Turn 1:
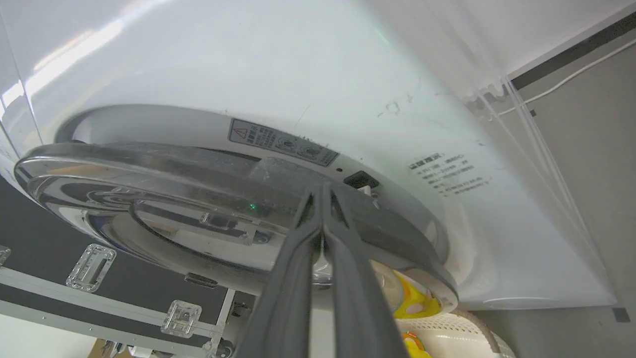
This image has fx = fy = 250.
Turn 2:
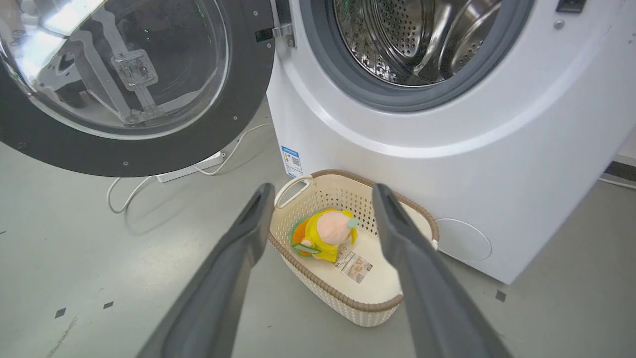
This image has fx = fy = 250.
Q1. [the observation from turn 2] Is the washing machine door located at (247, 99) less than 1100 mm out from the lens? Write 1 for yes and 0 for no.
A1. 1

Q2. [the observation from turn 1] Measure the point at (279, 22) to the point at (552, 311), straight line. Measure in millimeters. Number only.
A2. 596

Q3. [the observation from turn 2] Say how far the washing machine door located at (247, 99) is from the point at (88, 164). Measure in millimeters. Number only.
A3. 296

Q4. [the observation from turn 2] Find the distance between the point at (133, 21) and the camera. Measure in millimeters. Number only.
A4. 327

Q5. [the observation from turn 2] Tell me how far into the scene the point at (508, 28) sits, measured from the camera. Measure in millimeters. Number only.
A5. 270

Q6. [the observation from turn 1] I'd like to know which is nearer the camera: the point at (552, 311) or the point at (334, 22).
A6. point at (334, 22)

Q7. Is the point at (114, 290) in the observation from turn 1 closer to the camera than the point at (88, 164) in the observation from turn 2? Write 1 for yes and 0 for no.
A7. 0

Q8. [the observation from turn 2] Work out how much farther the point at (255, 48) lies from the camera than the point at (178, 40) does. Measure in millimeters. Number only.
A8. 79

